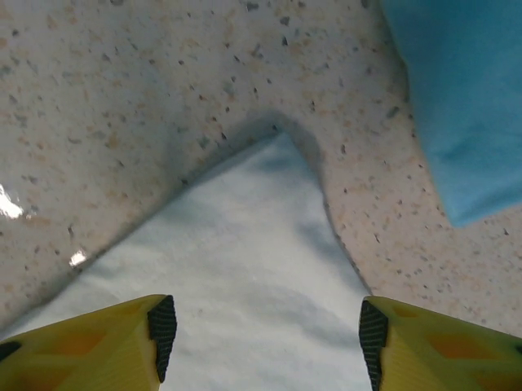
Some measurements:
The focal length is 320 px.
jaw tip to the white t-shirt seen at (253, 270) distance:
0.04m
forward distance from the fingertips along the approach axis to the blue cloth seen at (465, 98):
0.04m
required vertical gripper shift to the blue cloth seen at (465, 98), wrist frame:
0.05m up
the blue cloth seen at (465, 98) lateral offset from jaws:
0.07m to the right
